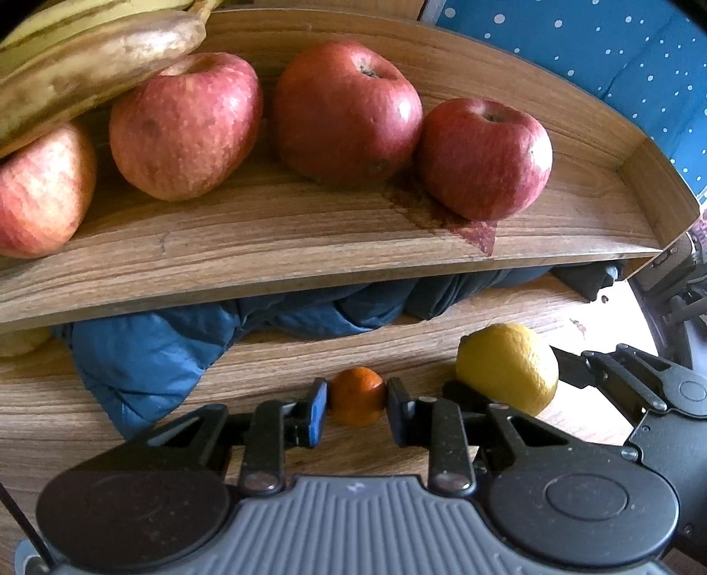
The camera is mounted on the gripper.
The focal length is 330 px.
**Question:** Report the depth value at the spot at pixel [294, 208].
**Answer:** Maybe 13.5 centimetres.

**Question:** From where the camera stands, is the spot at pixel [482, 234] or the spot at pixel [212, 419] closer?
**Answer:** The closer one is the spot at pixel [212, 419].

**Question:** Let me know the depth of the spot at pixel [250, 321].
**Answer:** Depth: 15.3 centimetres.

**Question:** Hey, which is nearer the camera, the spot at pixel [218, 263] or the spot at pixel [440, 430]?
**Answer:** The spot at pixel [440, 430] is nearer the lens.

